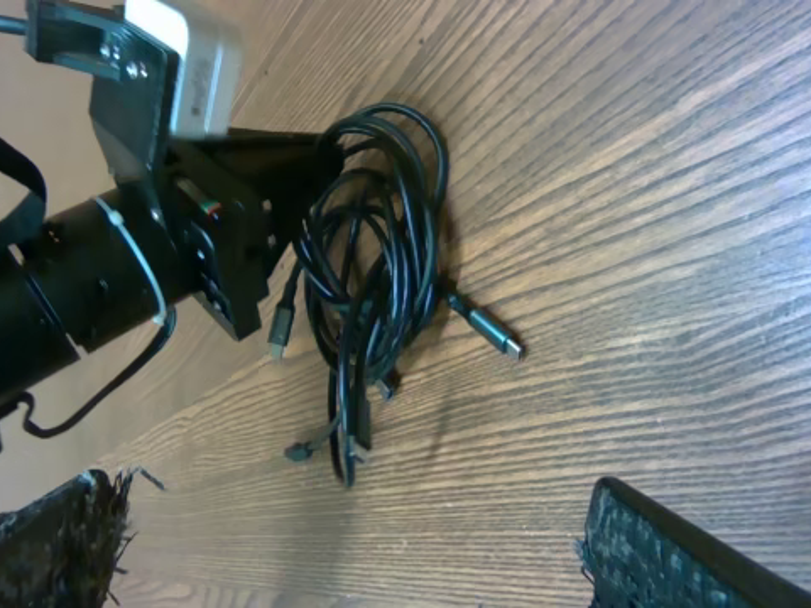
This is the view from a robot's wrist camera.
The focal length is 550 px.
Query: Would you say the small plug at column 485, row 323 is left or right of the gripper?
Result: Right
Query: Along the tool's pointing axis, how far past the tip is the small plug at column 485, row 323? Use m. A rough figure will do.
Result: About 0.14 metres
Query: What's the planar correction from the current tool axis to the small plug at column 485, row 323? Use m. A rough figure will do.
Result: Right by 0.05 metres, down by 0.04 metres
